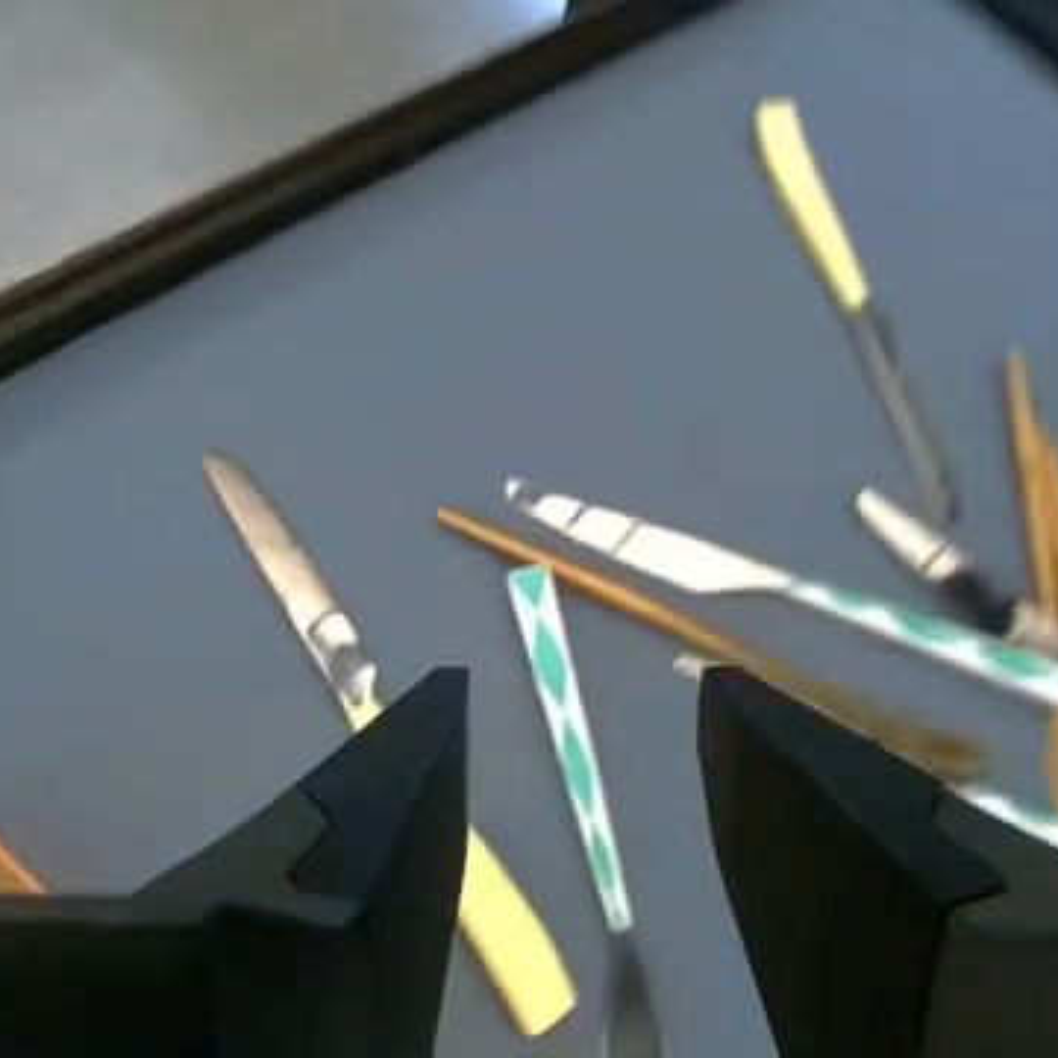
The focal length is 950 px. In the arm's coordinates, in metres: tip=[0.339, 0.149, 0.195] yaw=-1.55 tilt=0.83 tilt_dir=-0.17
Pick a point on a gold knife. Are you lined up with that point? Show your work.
Gold knife: pixel (501, 924)
Spot straight below the gripper: (398, 894)
Error right in the picture ≈ 0.031 m
Error up in the picture ≈ -0.009 m
Picture right, in the arm's axes = (cos(yaw), sin(yaw)) = (cos(-1.55), sin(-1.55)) = (0.021, -1.000)
Picture up, in the arm's axes = (-sin(yaw), cos(yaw)) = (1.000, 0.021)
Move = error right * picture right + error up * picture up = 0.031 * (0.021, -1.000) + (-0.009) * (1.000, 0.021) = (-0.008, -0.031) m
Target = tip + move = (0.339, 0.149) + (-0.008, -0.031) = (0.331, 0.118) m
Distance to move = sqrt((-0.008)^2 + (-0.031)^2) = 0.032 m
Lined up (within 0.02 m)? 0.032 >= 0.02, so no
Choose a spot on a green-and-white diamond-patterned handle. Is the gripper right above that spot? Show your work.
Green-and-white diamond-patterned handle: pixel (533, 589)
Spot straight below the gripper: (398, 894)
Error right in the picture ≈ 0.042 m
Error up in the picture ≈ 0.099 m
Picture right, in the arm's axes = (cos(yaw), sin(yaw)) = (cos(-1.55), sin(-1.55)) = (0.021, -1.000)
Picture up, in the arm's axes = (-sin(yaw), cos(yaw)) = (1.000, 0.021)
Move = error right * picture right + error up * picture up = 0.042 * (0.021, -1.000) + 0.099 * (1.000, 0.021) = (0.100, -0.040) m
Target = tip + move = (0.339, 0.149) + (0.100, -0.040) = (0.439, 0.109) m
Distance to move = sqrt(0.100^2 + (-0.040)^2) = 0.108 m
Lined up (within 0.02 m)? 0.108 >= 0.02, so no
